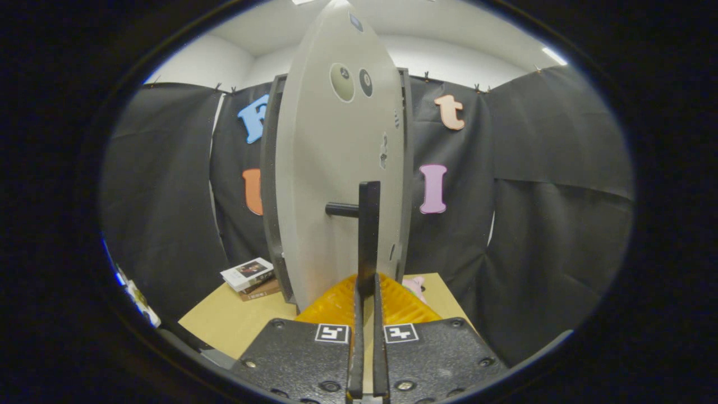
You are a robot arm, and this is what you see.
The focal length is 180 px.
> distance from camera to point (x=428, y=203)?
40.1 inches
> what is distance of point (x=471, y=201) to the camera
39.1 inches
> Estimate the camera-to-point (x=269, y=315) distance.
20.8 inches
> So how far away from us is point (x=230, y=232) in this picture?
36.7 inches
